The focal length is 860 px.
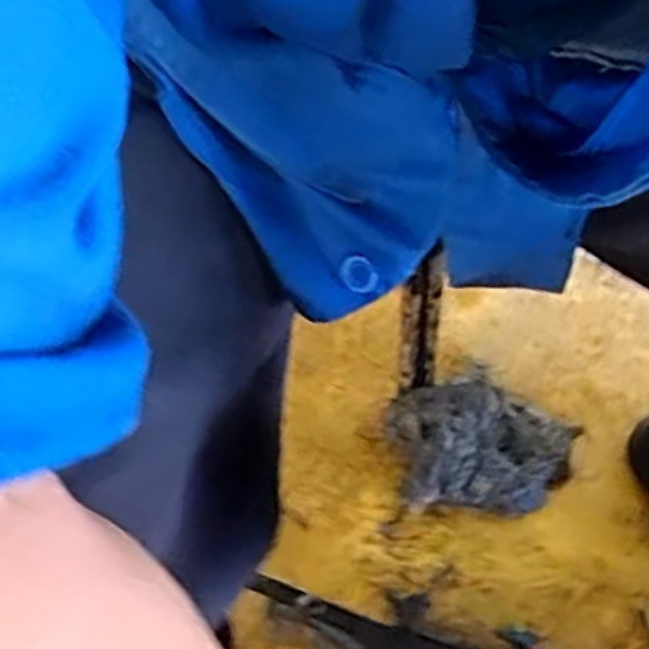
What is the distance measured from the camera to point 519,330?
90.0cm

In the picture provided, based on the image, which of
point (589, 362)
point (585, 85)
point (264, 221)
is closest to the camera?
point (585, 85)

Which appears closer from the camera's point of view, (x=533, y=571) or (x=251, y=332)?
(x=251, y=332)

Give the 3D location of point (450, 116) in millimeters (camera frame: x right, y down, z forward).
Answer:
(61, -100, 411)

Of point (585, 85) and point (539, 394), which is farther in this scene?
point (539, 394)

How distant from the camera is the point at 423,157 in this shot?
0.416 meters

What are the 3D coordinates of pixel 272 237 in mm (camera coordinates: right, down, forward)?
(-27, -45, 450)

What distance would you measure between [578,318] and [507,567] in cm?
27.2

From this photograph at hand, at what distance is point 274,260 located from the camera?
1.496 ft

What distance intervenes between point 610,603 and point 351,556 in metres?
0.244

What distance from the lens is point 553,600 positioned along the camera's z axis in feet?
2.634

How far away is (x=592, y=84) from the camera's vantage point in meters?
0.376

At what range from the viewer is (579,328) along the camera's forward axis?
0.903 m

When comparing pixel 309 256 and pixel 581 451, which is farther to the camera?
pixel 581 451

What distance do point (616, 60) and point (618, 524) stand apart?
1.913 feet

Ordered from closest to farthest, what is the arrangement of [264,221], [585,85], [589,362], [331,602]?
1. [585,85]
2. [264,221]
3. [331,602]
4. [589,362]

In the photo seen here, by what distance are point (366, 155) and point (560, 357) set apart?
1.824 feet

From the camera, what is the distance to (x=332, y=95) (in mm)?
380

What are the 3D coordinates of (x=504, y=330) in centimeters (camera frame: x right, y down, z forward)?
(18.7, 0.6, 89.0)

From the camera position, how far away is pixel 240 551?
0.384 m

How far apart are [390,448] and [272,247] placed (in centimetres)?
43.6

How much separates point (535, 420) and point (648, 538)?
153 millimetres

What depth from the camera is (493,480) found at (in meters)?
0.813
